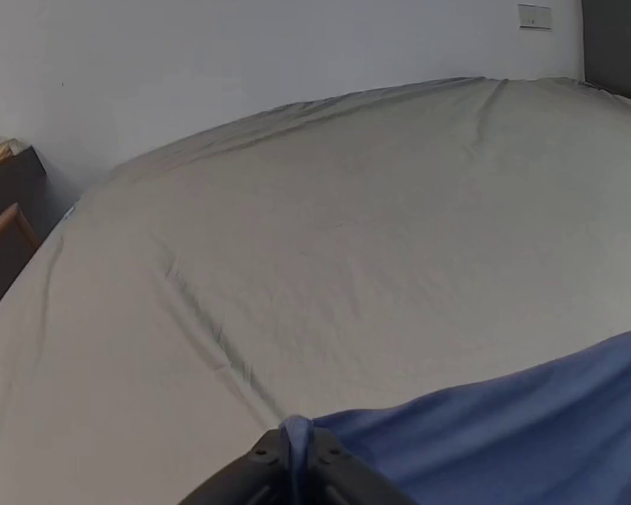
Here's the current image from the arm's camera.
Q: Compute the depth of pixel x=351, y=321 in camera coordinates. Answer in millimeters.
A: 309 millimeters
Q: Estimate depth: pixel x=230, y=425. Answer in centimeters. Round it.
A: 24 centimeters
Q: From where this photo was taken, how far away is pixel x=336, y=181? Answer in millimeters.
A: 544 millimeters
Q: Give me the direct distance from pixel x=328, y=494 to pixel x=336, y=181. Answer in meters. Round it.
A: 0.51 meters
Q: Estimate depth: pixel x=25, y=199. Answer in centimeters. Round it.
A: 93 centimeters
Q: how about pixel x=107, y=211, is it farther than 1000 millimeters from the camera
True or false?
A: False
